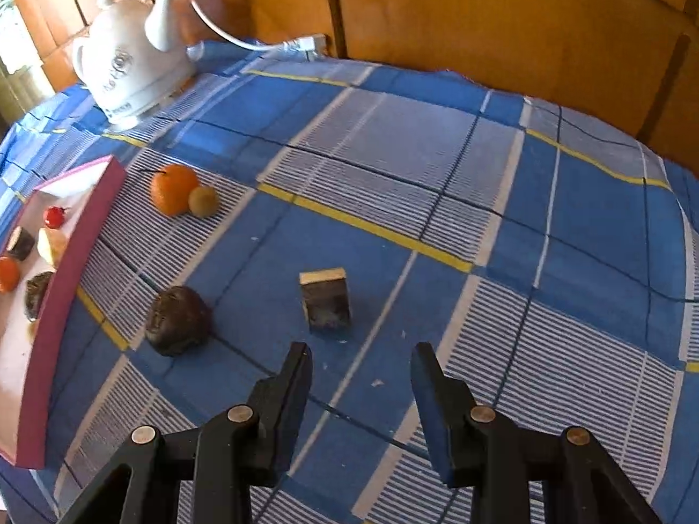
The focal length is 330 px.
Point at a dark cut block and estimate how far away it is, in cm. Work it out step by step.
Position in the image: (324, 298)
Opposite edges: (302, 303), (348, 297)
Span in the image = sqrt((348 - 302)^2 + (303 - 297)^2) = 46 px
Physical span ≈ 2.3 cm
Depth = focal length * physical span / span in the image = 330 * 2.3 / 46 = 16.5 cm
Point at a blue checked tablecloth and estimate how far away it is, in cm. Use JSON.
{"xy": [528, 188], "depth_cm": 22.1}
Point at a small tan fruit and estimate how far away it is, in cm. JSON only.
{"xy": [202, 200], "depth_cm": 22.0}
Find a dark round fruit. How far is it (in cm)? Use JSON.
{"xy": [177, 321], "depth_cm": 16.5}
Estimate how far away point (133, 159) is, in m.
0.29
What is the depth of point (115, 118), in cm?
32.8
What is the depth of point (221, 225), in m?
0.23
